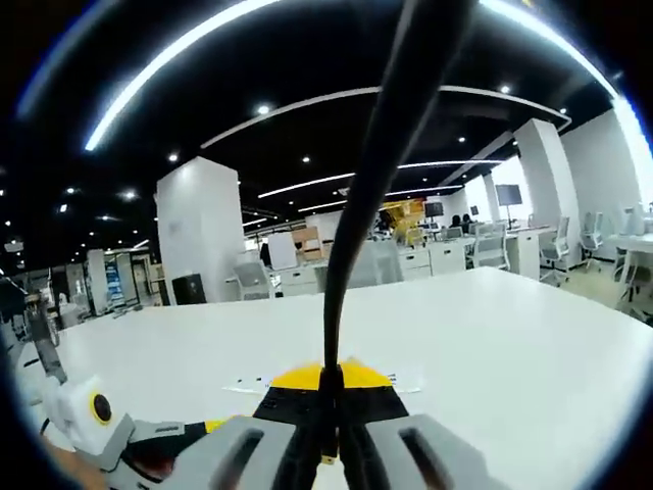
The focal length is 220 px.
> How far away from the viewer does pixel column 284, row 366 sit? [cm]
33.6 centimeters
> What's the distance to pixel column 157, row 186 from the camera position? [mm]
2508 millimeters
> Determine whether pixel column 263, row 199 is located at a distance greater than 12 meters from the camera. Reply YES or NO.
NO
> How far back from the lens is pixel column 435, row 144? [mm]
3905 millimeters
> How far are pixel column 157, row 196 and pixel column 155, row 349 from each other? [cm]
334.1 centimeters
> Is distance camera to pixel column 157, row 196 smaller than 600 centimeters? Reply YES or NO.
YES
